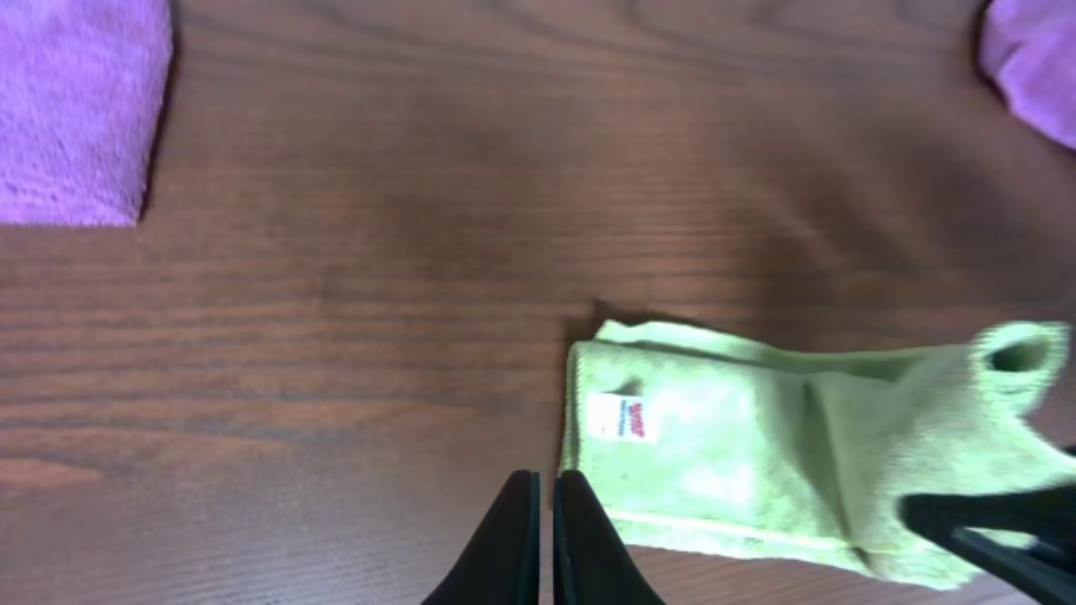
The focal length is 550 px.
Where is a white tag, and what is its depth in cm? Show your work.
Position in the image: (622, 419)
Edge pixels: (586, 414), (657, 421)
Size in the image = sqrt((657 - 586)^2 + (421 - 414)^2) = 71 px
Real size: about 3.5 cm
Depth = focal length * real size / size in the image = 550 * 3.5 / 71 = 27.1 cm
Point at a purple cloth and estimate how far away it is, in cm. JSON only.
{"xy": [84, 47], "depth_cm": 24.2}
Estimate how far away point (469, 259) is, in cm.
28.8
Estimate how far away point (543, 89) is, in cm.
32.7
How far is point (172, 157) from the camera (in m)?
0.264
